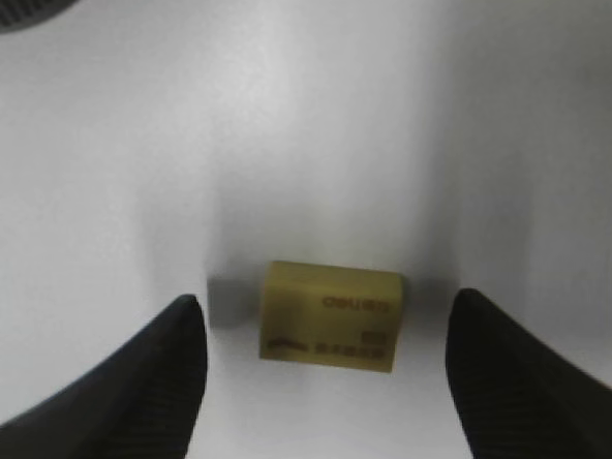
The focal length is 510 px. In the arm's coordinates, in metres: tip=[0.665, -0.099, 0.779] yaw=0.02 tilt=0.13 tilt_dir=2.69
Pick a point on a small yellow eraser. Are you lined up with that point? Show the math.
Small yellow eraser: at (332, 315)
Going straight down, the gripper lands at: (328, 332)
Gap right in the picture ≈ 0.002 m
Gap up in the picture ≈ 0.008 m
Picture right, in the arm's axes = (cos(yaw), sin(yaw)) = (cos(0.02), sin(0.02)) = (1.000, 0.020)
Picture up, in the arm's axes = (-sin(yaw), cos(yaw)) = (-0.020, 1.000)
Move = gap right * picture right + gap up * picture up = 0.002 * (1.000, 0.020) + 0.008 * (-0.020, 1.000) = (0.002, 0.008) m
Goal = tip + move = (0.665, -0.099) + (0.002, 0.008) = (0.667, -0.091) m
Length of the move = sqrt(0.002^2 + 0.008^2) = 0.008 m
Lined up (within 0.02 m)? 0.008 < 0.02, so yes
